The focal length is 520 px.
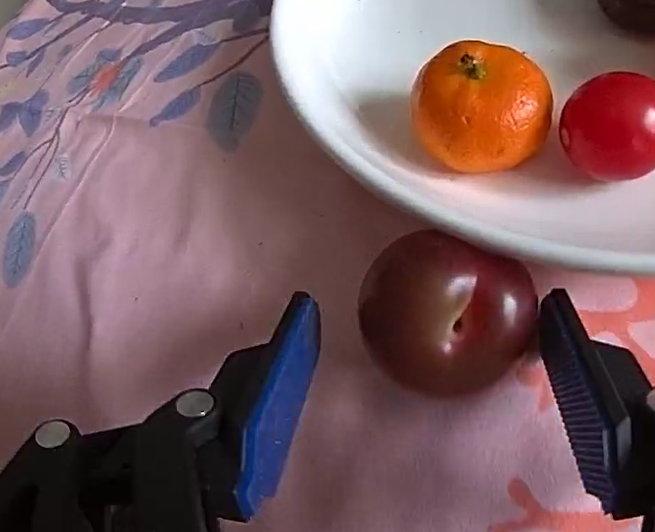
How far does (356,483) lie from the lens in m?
0.127

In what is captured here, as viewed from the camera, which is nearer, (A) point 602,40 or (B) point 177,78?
(A) point 602,40

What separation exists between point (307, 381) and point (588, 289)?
0.248ft

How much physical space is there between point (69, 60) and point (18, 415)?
237 millimetres

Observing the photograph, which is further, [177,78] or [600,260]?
[177,78]

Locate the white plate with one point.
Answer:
[609,250]

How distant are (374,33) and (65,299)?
165 millimetres

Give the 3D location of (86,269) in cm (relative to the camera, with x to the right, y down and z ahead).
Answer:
(-10.0, 0.5, 19.8)

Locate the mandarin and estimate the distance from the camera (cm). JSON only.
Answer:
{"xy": [483, 107], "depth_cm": 12.0}

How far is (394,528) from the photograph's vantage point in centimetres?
11.8

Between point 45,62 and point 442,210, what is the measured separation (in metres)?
0.345

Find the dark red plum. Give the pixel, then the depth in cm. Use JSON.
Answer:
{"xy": [447, 326], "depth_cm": 10.4}

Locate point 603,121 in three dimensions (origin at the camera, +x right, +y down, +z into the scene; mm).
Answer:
(66, -34, 109)

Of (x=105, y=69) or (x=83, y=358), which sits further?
(x=105, y=69)

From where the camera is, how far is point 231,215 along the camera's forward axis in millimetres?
182

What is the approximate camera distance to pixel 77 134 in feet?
0.818

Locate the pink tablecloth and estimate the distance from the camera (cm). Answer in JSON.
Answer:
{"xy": [120, 263], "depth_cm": 19.2}

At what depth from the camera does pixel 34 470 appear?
0.071m

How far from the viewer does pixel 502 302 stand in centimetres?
10.4

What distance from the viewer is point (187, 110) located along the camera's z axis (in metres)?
0.220

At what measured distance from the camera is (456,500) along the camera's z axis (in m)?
0.116
